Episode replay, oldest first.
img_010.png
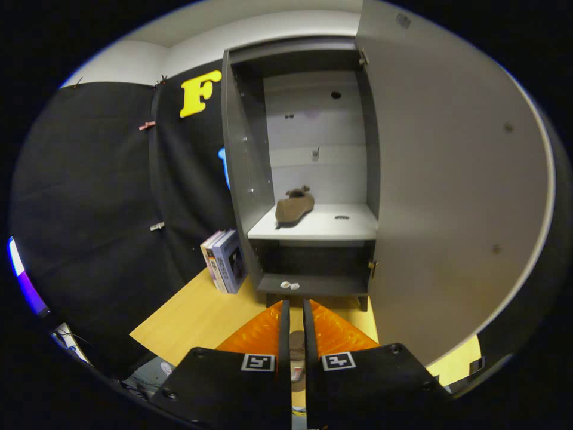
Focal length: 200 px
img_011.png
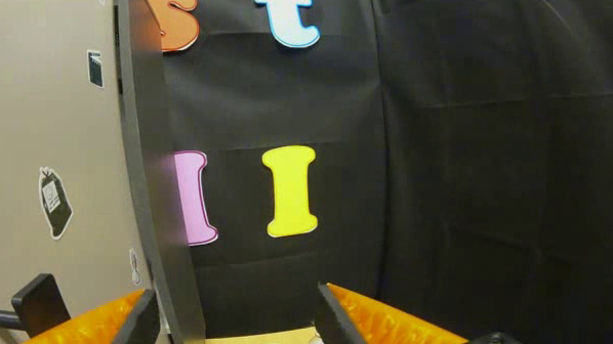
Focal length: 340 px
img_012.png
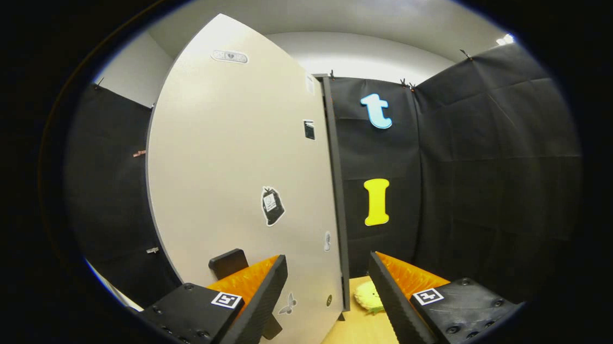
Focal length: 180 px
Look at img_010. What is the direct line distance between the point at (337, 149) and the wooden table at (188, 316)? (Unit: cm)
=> Best guess: 29.6 centimetres.
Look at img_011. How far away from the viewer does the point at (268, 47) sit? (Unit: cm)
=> 98.8 centimetres.
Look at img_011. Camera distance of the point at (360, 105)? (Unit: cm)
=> Close to 110.5 centimetres.
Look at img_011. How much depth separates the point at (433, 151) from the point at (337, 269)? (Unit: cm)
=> Depth difference is 15.6 centimetres.
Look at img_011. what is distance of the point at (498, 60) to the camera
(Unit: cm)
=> Approximately 70.2 centimetres.
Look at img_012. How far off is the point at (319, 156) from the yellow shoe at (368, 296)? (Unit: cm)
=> Close to 64.5 centimetres.
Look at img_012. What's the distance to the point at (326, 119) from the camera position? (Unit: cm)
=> I'd say 43.3 centimetres.
